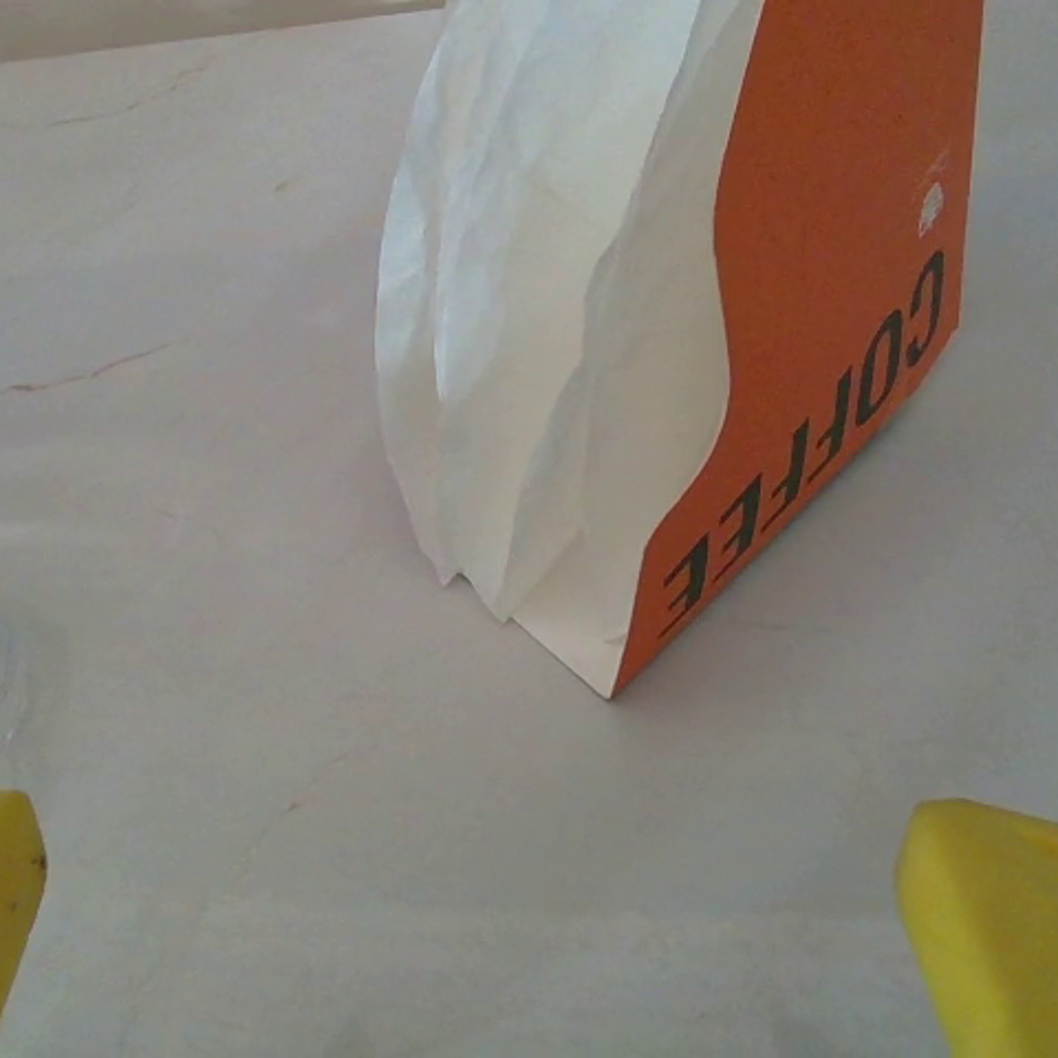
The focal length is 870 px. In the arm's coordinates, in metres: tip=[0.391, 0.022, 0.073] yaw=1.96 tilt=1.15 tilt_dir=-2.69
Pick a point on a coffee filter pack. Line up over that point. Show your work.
Coffee filter pack: pixel (638, 331)
Going straight down, the gripper lands at: (519, 965)
Gap right in the picture ~ 0.027 m
Gap up in the picture ~ 0.073 m
Picture right, in the arm's axes = (cos(yaw), sin(yaw)) = (cos(1.96), sin(1.96)) = (-0.379, 0.925)
Picture up, in the arm's axes = (-sin(yaw), cos(yaw)) = (-0.925, -0.379)
Move = gap right * picture right + gap up * picture up = 0.027 * (-0.379, 0.925) + 0.073 * (-0.925, -0.379) = (-0.078, -0.003) m
Goal = tip + move = (0.391, 0.022) + (-0.078, -0.003) = (0.313, 0.019) m
Distance to move = sqrt((-0.078)**2 + (-0.003)**2) = 0.078 m
Lined up before moving (within 0.02 m)? 0.078 >= 0.02, so no
